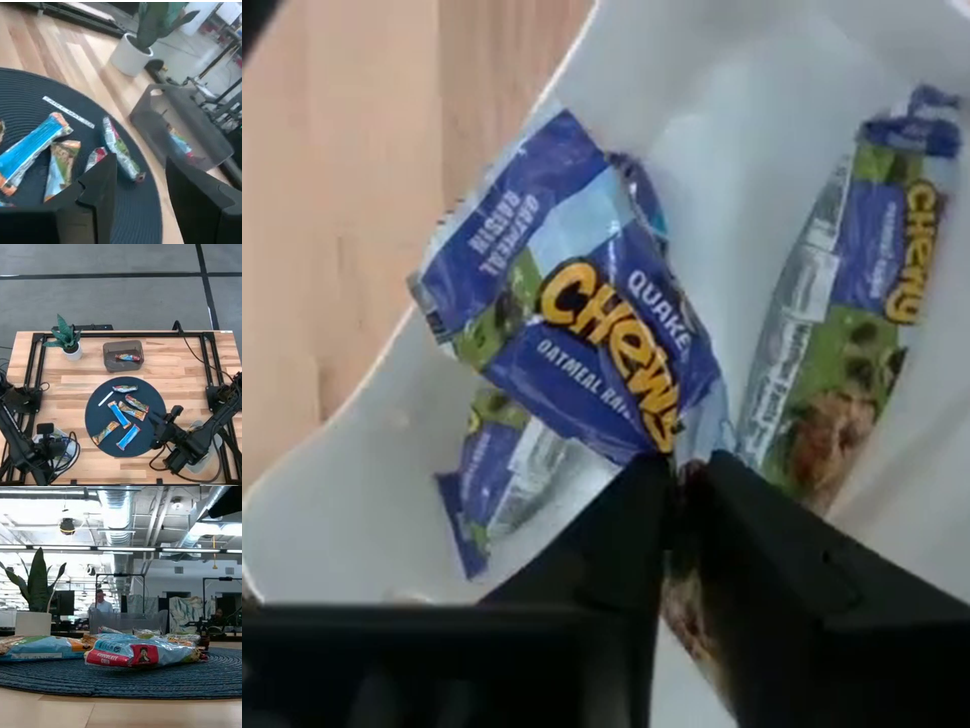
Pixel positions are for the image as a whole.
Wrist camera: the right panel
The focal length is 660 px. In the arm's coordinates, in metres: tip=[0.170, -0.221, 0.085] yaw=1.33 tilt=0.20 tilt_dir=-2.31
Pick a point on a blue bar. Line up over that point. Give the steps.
Blue bar: pixel (570, 322)
Going straight down, the gripper lands at: (712, 357)
Offset right in the picture ≈ -0.020 m
Offset up in the picture ≈ 0.026 m
Picture right, in the arm's axes = (cos(yaw), sin(yaw)) = (cos(1.33), sin(1.33)) = (0.238, 0.971)
Picture up, in the arm's axes = (-sin(yaw), cos(yaw)) = (-0.971, 0.238)
Move = offset right × picture right + offset up × picture up = -0.020 × (0.238, 0.971) + 0.026 × (-0.971, 0.238) = (-0.030, -0.013) m
Target = tip + move = (0.170, -0.221) + (-0.030, -0.013) = (0.140, -0.234) m
Length of the move = √((-0.030)² + (-0.013)²) = 0.033 m
Lined up to begin with (within 0.02 m)? 0.033 ≥ 0.02, so no
